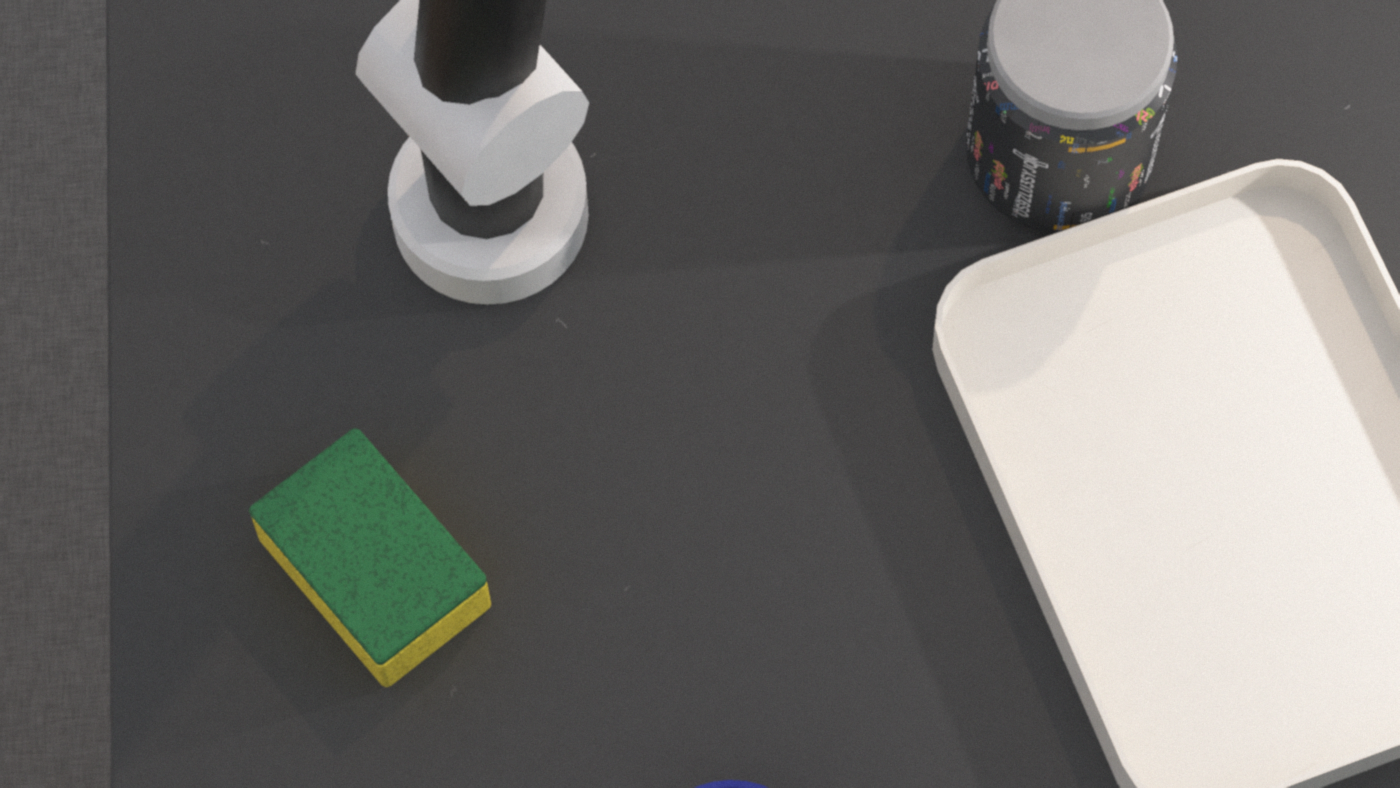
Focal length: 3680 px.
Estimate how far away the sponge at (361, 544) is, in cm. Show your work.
Real size ≈ 10.1 cm
Opposite edges: (298, 470), (444, 643)
Size in the image = √((444 − 298)² + (643 − 470)²) = 226 px
Distance = focal length × real size ÷ size in the image = 3680 × 10.1 ÷ 226 = 164.5 cm
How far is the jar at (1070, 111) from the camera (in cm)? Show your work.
Real size ≈ 8.6 cm
Opposite edges: (972, 99), (1162, 123)
Size in the image = √((1162 − 972)² + (123 − 99)²) = 192 px
Distance = focal length × real size ÷ size in the image = 3680 × 8.6 ÷ 192 = 164.8 cm
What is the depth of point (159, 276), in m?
1.721
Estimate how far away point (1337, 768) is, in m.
1.601
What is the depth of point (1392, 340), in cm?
170.0
